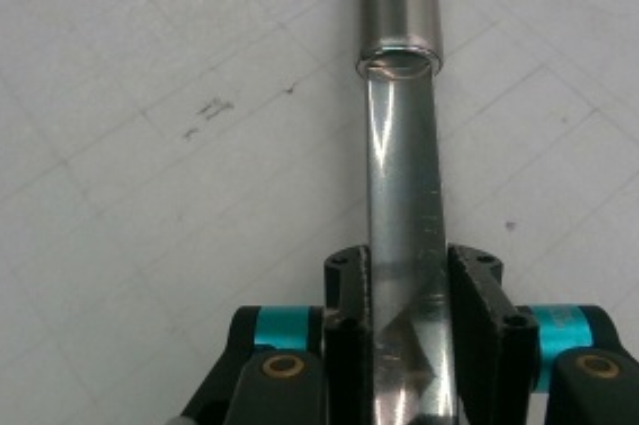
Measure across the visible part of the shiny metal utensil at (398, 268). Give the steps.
Actual size ≈ 1.4 cm
Endpoints: (372, 270), (447, 267)
Size in pixels = √((447 − 372)² + (270 − 267)²) = 75 px
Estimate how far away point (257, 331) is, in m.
0.082
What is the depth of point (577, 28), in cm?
13.9
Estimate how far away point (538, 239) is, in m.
0.117
